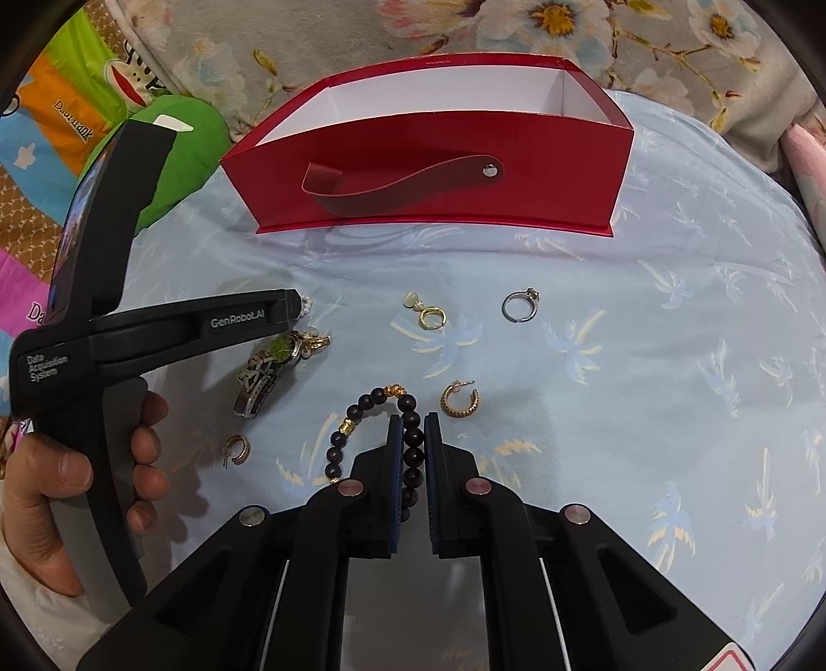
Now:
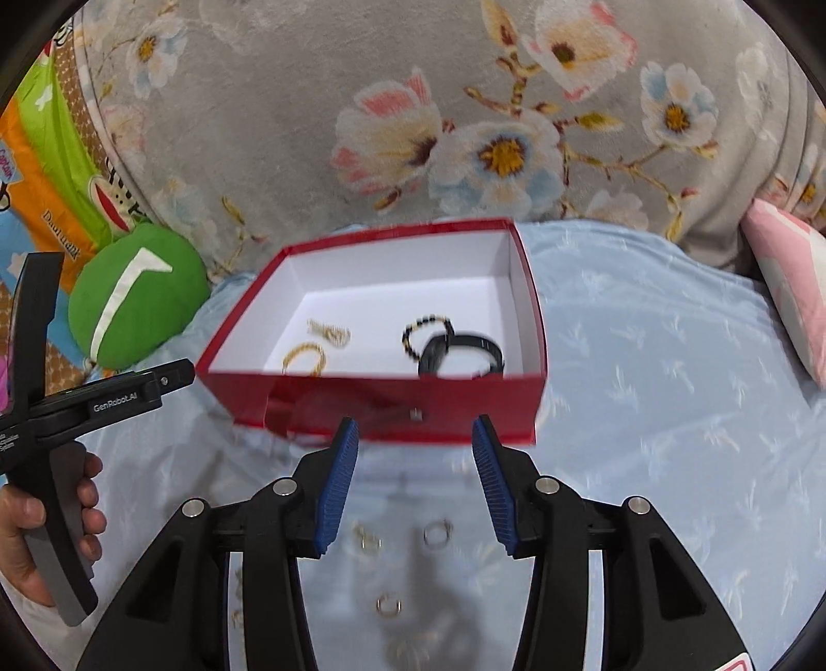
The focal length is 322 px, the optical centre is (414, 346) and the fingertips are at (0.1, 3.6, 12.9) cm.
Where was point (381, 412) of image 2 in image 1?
[450, 163]
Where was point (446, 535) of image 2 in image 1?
[531, 308]
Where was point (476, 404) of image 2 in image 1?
[556, 167]
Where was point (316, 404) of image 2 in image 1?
[369, 167]
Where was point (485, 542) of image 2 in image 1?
[578, 322]
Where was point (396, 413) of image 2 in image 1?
[466, 168]
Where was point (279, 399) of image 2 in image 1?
[322, 164]
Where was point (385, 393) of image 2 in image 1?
[454, 137]
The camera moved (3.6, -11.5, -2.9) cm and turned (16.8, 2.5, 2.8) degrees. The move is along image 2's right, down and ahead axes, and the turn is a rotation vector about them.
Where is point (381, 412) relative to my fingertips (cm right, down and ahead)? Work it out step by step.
Match in image 1: (450, 163)
Lens distortion: too large to triangulate
Depth ≈ 24.4 cm
Right of the camera = (x - centre x) * depth / focal length = (381 - 414) * 24.4 / 322 = -2.5 cm
Down from the camera = (y - centre y) * depth / focal length = (412 - 346) * 24.4 / 322 = 5.0 cm
Offset = (right, down, depth) - fingertips = (-2.5, 5.0, 24.4) - (0.1, 3.6, 12.9) = (-2.6, 1.4, 11.5) cm
Between the fingers? no
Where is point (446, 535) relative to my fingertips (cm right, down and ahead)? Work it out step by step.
Match in image 1: (531, 308)
Lens distortion: too large to triangulate
Depth ≈ 21.2 cm
Right of the camera ≈ 2.4 cm
Down from the camera ≈ 14.3 cm
Offset = (right, down, depth) - fingertips = (2.4, 14.3, 21.2) - (0.1, 3.6, 12.9) = (2.3, 10.7, 8.3) cm
Between the fingers? no
